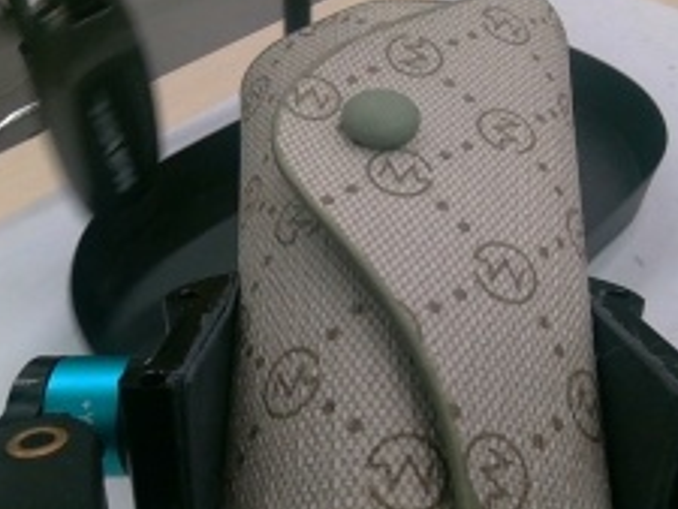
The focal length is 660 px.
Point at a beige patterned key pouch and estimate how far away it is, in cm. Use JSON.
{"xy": [423, 365], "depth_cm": 7.9}
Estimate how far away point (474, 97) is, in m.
0.097
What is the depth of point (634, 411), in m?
0.082
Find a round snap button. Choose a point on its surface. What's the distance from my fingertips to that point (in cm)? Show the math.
Where the fingertips would meet: at (393, 362), depth: about 11.4 cm
Round snap button: at (384, 118), depth: about 9.2 cm
Forward = object depth - fingertip depth = 9.2 - 11.4 = -2.2 cm
Right of the fingertips: about -0.3 cm
Down from the fingertips: about -3.6 cm
Total distance = sqrt(forward^2 + right^2 + down^2) = sqrt((-2.2)^2 + (-0.3)^2 + (-3.6)^2) = 4.2 cm
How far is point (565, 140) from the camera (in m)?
0.101
